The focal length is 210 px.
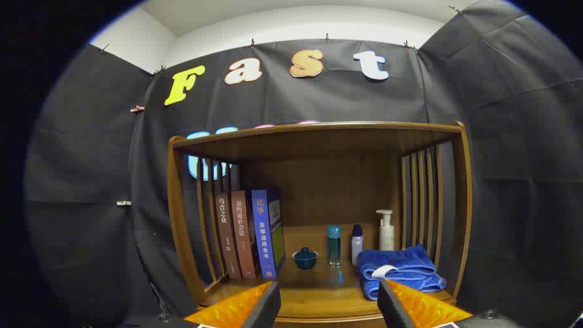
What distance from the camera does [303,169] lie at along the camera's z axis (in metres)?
0.737

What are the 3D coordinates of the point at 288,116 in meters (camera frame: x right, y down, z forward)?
(-0.027, -0.331, 1.252)

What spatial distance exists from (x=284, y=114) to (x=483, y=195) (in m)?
1.192

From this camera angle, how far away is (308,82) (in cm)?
128.7

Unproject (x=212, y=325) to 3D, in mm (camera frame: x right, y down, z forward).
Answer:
(-43, 80, 63)

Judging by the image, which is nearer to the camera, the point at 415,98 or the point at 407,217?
the point at 407,217

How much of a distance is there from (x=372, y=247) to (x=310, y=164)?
40.8 centimetres

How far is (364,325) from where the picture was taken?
9.26 inches

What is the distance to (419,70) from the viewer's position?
118.4 cm

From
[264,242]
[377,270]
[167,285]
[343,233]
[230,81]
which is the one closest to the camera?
[377,270]

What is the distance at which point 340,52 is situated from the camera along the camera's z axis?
1.305 m

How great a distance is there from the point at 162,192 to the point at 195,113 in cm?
63.7

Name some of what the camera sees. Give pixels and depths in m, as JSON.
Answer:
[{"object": "folded blue towel", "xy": [401, 271], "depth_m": 0.323}, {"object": "white pump bottle", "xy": [386, 229], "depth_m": 0.554}, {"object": "small dark blue lidded cup", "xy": [304, 258], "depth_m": 0.534}, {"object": "tabletop", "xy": [311, 295], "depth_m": 0.357}, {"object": "slatted wooden hutch", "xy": [318, 135], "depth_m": 0.385}, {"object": "slim teal bottle", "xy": [334, 245], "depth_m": 0.578}]

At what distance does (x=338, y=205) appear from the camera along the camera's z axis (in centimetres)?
69.5

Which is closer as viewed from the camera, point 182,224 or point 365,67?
point 182,224

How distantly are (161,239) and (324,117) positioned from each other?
1.323 m

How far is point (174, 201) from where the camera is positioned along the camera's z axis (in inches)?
13.93

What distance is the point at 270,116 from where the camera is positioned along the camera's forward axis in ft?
4.163
